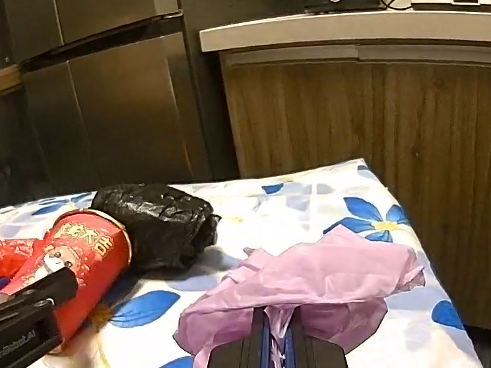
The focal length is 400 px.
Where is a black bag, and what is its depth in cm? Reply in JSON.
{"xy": [168, 224], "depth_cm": 25.8}
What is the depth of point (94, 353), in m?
0.213
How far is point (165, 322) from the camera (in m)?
0.236
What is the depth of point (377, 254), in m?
0.123
